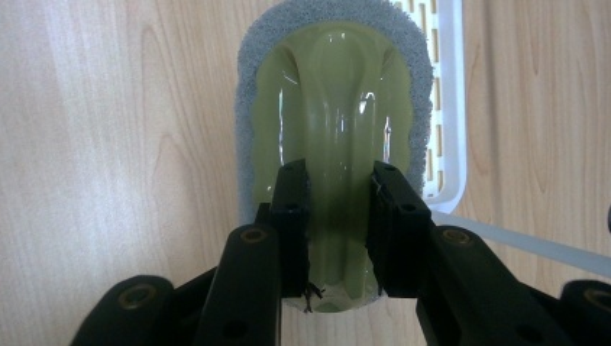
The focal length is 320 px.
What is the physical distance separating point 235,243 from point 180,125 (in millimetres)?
130

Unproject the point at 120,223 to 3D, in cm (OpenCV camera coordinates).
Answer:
(-10.2, 2.8, 17.2)

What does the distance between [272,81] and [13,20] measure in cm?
14.9

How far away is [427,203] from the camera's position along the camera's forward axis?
20.8cm

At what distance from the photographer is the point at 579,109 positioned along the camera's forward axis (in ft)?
0.882

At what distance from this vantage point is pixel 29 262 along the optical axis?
0.162 m

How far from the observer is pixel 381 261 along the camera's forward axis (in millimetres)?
83

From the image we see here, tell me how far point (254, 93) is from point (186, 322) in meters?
0.074

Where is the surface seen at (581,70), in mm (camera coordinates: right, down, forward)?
(233, -87, 265)

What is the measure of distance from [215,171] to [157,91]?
0.054 m

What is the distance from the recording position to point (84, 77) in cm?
16.2

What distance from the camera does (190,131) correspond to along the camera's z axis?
179 millimetres

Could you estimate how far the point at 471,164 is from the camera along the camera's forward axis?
24.0cm

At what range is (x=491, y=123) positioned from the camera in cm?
24.2

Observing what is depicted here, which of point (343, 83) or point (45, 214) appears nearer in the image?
point (343, 83)

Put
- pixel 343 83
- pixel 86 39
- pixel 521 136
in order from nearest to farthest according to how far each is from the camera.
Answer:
pixel 343 83, pixel 86 39, pixel 521 136

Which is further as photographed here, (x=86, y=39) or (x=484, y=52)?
(x=484, y=52)

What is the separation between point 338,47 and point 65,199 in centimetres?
16.1

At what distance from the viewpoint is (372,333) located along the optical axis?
226 mm

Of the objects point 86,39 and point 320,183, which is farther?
point 86,39

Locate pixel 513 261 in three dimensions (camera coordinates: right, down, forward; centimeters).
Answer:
(17.3, 7.4, 26.1)

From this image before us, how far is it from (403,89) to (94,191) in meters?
0.163

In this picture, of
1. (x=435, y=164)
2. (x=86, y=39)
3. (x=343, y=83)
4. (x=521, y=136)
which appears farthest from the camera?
(x=521, y=136)
